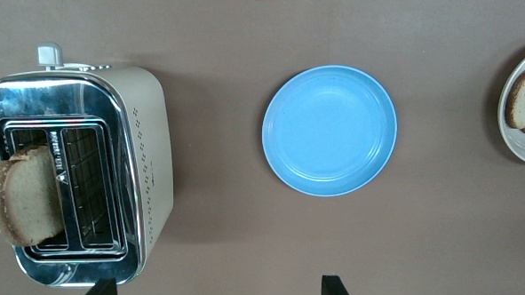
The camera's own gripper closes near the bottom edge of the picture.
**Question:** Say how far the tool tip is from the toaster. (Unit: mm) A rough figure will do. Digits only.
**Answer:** 244

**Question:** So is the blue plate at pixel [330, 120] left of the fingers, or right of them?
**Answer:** right

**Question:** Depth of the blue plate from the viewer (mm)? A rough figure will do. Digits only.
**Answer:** 520

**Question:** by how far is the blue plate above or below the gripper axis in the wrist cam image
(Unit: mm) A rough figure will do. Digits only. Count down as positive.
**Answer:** -80

